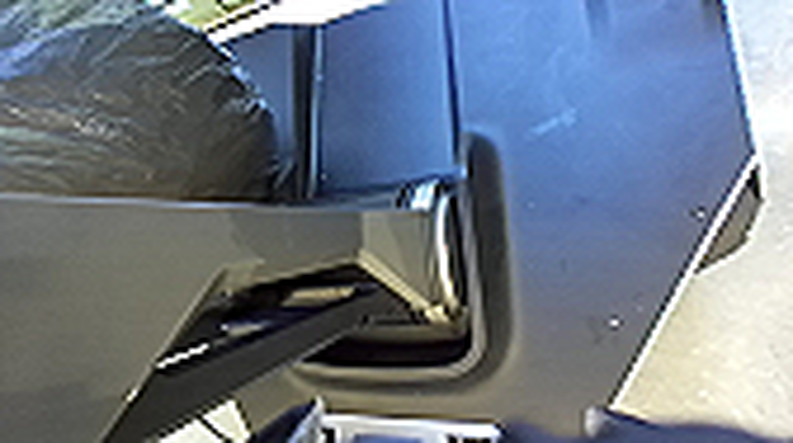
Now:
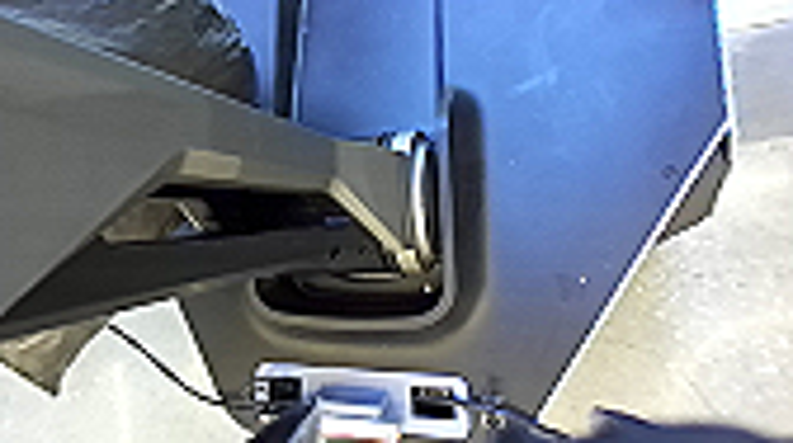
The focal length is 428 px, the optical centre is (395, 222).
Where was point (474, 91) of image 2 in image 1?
[490, 136]
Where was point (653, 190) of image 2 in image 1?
[681, 231]
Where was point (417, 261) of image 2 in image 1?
[446, 314]
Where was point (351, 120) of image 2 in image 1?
[371, 166]
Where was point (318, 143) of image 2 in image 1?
[344, 220]
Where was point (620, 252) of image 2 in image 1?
[653, 293]
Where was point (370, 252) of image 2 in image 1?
[398, 313]
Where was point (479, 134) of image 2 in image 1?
[499, 178]
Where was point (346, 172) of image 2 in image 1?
[372, 241]
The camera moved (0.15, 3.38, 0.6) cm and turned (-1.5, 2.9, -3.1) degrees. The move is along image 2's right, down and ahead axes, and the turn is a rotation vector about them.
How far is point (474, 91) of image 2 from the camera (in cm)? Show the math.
In image 1: (490, 136)
Lens distortion: small
Without the rotation = (490, 136) rotated by (1.5, -2.9, 3.1) degrees = (473, 130)
Shift in y = 130 - 91 = 39 px
Pixels from centre = 130 - 222 = -92 px
Depth = (focal length * move down - pixels from centre * move ahead) / shift = (428 * 3.38 - (-92) * 0.6) / 39 = (1446.64 - (-55.2)) / 39 = 1501.84 / 39 = 38.5 cm
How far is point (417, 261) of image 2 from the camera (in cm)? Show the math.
In image 1: (446, 314)
Lens distortion: small
Without the rotation = (446, 314) rotated by (1.5, -2.9, 3.1) degrees = (419, 304)
Shift in y = 304 - 261 = 43 px
Pixels from centre = 304 - 222 = 82 px
Depth = (focal length * move down - pixels from centre * move ahead) / shift = (428 * 3.38 - 82 * 0.6) / 43 = (1446.64 - 49.2) / 43 = 1397.44 / 43 = 32.5 cm
